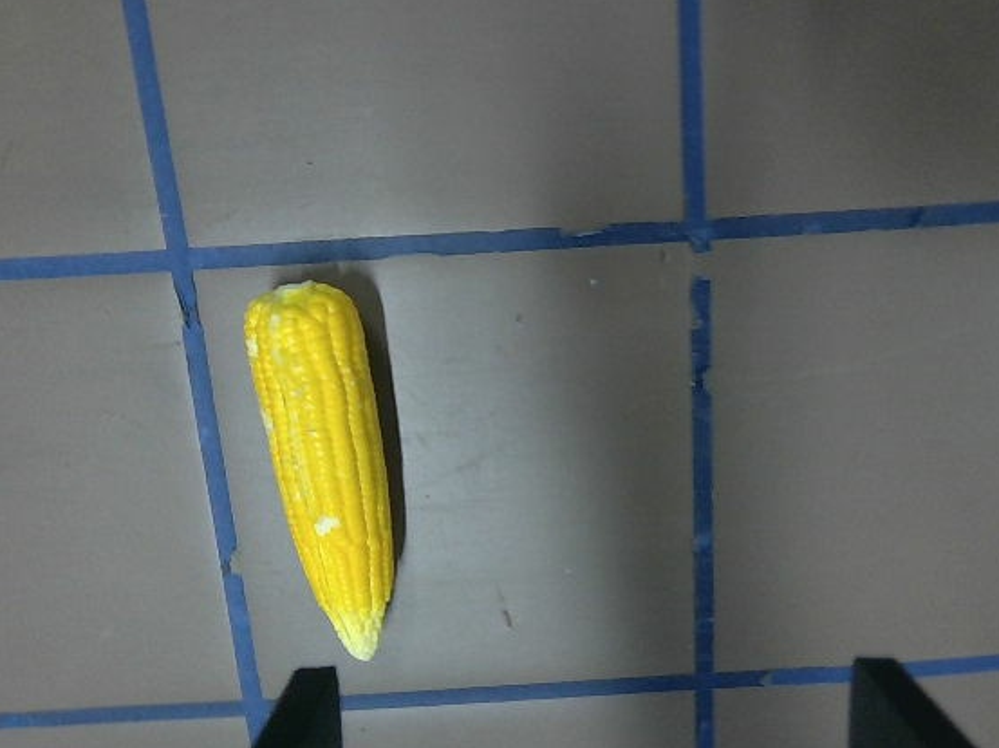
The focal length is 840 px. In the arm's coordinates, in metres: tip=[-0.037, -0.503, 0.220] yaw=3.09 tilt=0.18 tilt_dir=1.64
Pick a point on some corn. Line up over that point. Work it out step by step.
Corn: at (304, 329)
Where the gripper would land: (539, 374)
Gap right in the image ~ -0.094 m
Gap up in the image ~ 0.029 m
Image right, in the arm's axes = (cos(yaw), sin(yaw)) = (cos(3.09), sin(3.09)) = (-0.999, 0.052)
Image up, in the arm's axes = (-sin(yaw), cos(yaw)) = (-0.052, -0.999)
Move = gap right * image right + gap up * image up = -0.094 * (-0.999, 0.052) + 0.029 * (-0.052, -0.999) = (0.092, -0.034) m
Target = tip + move = (-0.037, -0.503) + (0.092, -0.034) = (0.055, -0.537) m
Length of the move = sqrt(0.092**2 + (-0.034)**2) = 0.098 m
Lined up already (within 0.02 m)? 0.098 >= 0.02, so no
